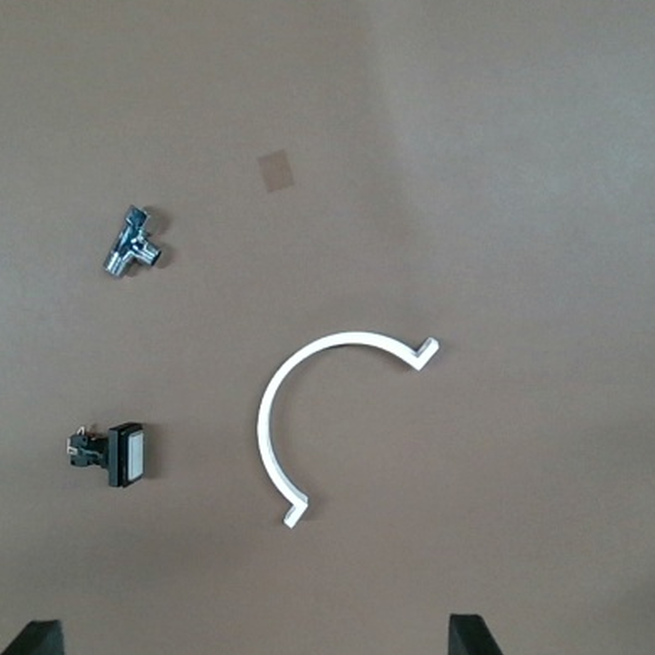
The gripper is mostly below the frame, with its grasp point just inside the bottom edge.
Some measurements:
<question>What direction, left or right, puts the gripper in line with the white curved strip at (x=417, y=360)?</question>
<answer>Right.</answer>
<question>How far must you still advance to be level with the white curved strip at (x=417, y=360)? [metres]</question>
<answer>Approximately 0.373 metres.</answer>
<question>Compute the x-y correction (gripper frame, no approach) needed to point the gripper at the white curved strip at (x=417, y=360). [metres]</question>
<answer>Right 0.104 metres; up 0.050 metres.</answer>
